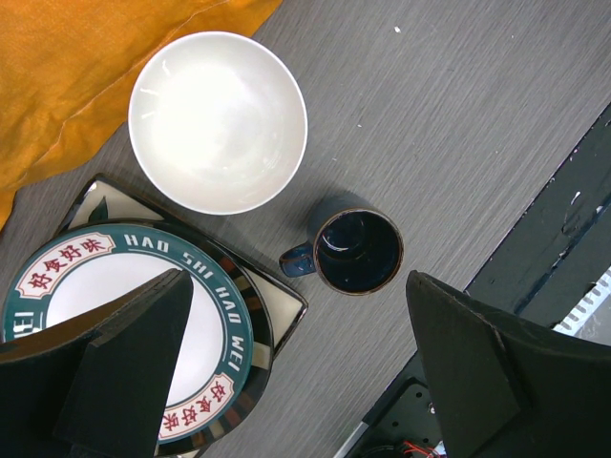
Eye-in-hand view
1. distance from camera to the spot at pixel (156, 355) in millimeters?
The estimated depth of the spot at pixel (156, 355) from the camera is 112 mm.
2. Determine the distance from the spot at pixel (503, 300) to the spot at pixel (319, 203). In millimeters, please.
Taking depth into account, the spot at pixel (503, 300) and the spot at pixel (319, 203) are 204 mm apart.
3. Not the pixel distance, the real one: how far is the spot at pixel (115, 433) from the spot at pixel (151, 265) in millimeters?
The distance from the spot at pixel (115, 433) to the spot at pixel (151, 265) is 232 mm.
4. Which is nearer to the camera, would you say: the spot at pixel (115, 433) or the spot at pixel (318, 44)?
Of the spot at pixel (318, 44) and the spot at pixel (115, 433), the one nearer the lens is the spot at pixel (115, 433).
